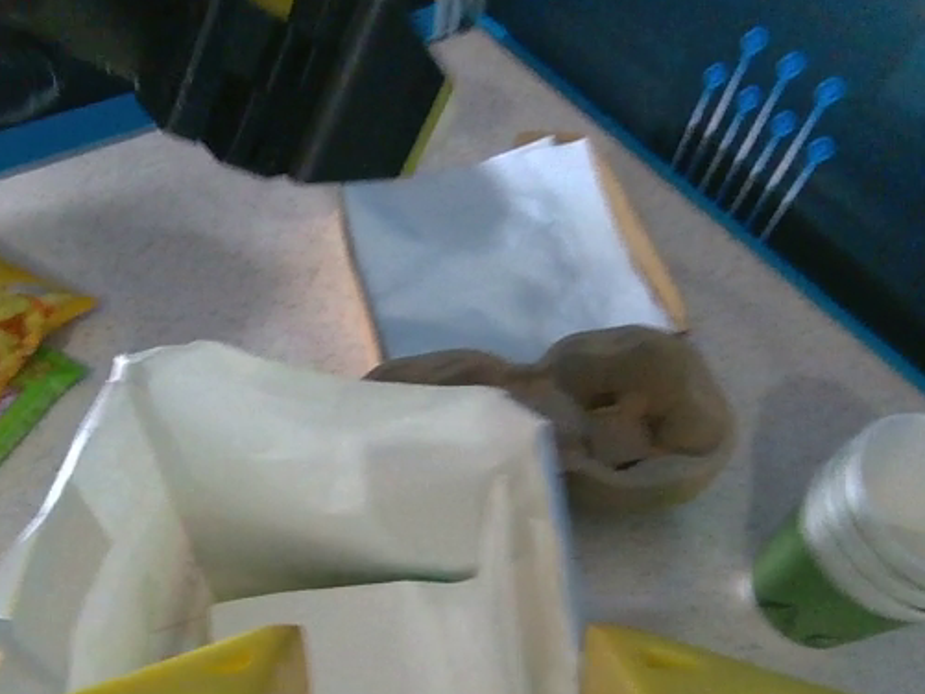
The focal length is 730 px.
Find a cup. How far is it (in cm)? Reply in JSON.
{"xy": [859, 565], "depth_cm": 32.4}
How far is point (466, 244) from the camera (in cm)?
53.5
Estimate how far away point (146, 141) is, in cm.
62.2
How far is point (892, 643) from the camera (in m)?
0.426
